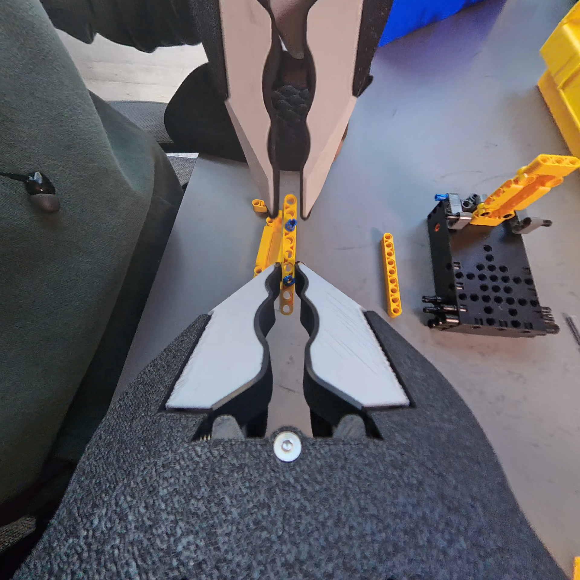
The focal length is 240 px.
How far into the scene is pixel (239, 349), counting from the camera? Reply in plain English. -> The depth of pixel (239, 349) is 80 mm.
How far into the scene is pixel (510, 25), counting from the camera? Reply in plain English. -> The depth of pixel (510, 25) is 326 mm.
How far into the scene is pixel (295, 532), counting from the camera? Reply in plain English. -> The depth of pixel (295, 532) is 41 mm.
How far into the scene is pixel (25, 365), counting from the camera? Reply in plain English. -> The depth of pixel (25, 365) is 125 mm.
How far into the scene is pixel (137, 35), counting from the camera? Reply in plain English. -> The depth of pixel (137, 35) is 238 mm.
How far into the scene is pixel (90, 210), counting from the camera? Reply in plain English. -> The depth of pixel (90, 210) is 151 mm.
